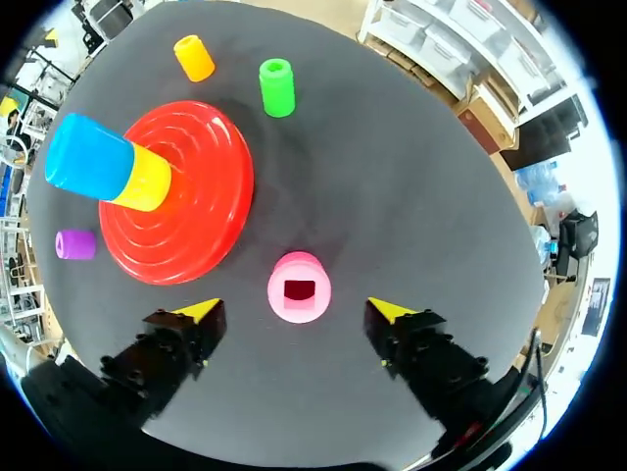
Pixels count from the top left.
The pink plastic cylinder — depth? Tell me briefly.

Roughly 11.3cm from the viewpoint.

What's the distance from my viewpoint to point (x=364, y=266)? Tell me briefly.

The camera is 16.0cm from point (x=364, y=266).

